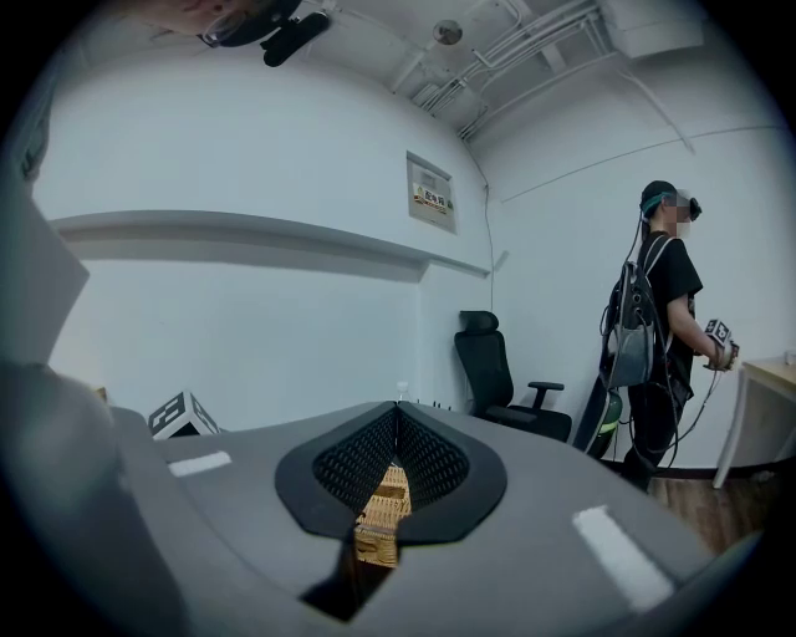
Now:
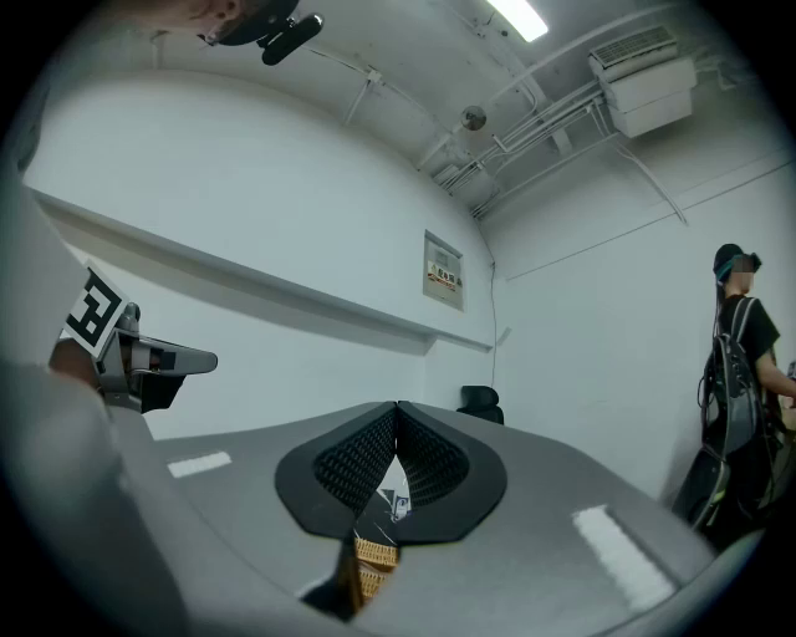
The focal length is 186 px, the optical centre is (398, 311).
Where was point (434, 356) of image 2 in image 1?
[429, 282]
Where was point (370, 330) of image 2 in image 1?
[357, 259]
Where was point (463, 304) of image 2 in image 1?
[455, 227]
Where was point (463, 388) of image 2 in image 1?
[461, 313]
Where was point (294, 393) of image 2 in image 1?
[288, 332]
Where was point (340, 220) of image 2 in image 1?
[309, 149]
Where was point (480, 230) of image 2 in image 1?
[470, 152]
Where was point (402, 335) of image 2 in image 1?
[392, 262]
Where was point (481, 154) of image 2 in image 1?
[463, 71]
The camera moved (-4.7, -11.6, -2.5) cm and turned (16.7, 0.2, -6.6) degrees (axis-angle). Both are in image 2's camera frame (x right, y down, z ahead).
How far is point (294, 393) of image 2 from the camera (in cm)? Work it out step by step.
In image 1: (288, 332)
Lens distortion: too large to triangulate
Estimated depth ≈ 72.2 cm
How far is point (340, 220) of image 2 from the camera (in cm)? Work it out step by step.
In image 1: (309, 149)
Lens distortion: too large to triangulate
Estimated depth ≈ 90.2 cm
